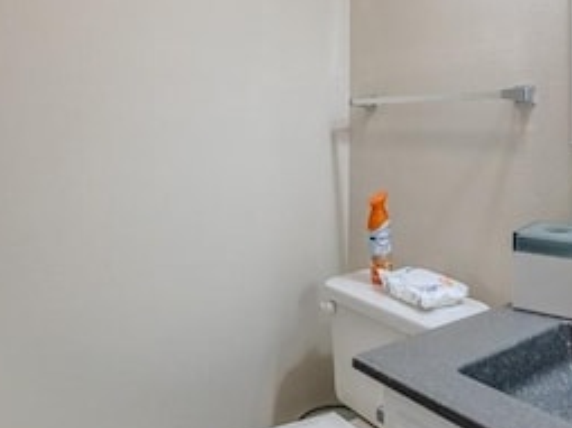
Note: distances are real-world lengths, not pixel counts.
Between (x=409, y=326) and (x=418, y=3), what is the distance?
859 millimetres

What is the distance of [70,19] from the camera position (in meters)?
1.42

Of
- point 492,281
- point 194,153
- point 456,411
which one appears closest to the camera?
point 456,411

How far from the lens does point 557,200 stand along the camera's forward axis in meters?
1.15

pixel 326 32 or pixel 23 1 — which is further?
pixel 326 32

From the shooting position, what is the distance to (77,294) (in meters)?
1.53

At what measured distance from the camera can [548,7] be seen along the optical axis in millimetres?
1101

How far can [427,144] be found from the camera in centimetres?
149

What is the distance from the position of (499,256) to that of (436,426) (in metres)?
0.60

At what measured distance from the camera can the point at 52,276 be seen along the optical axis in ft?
4.93

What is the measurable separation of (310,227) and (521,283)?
2.68ft

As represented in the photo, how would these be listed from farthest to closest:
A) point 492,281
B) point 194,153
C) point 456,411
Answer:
point 194,153 → point 492,281 → point 456,411

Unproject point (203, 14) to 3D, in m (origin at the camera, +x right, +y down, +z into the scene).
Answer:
(-0.21, -0.54, 1.54)

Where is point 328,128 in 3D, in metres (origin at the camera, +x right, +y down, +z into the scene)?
(0.15, -0.27, 1.77)

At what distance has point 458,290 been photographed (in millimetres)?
1307

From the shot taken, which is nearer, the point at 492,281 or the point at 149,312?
the point at 492,281

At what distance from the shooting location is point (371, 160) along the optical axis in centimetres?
172

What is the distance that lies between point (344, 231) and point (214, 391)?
562 millimetres

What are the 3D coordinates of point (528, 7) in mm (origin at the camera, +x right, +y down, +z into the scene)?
(555, -471, 1145)

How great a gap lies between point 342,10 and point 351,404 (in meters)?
1.15

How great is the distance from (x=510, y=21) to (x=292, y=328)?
1.10 metres

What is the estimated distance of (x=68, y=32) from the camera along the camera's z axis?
1.42 meters
